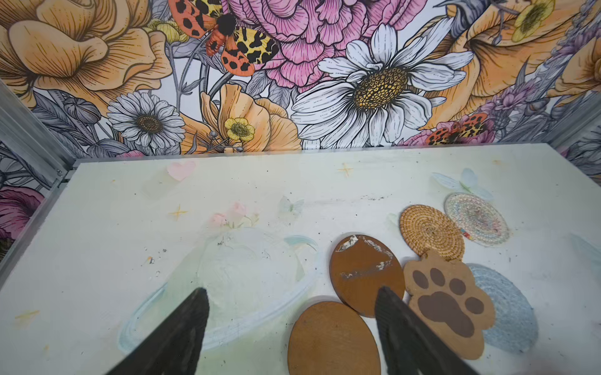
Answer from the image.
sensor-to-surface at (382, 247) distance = 340 millimetres
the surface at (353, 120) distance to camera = 459 millimetres
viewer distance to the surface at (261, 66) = 351 millimetres
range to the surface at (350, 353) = 252 millimetres
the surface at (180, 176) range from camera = 405 millimetres
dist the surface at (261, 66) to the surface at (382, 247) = 342 millimetres
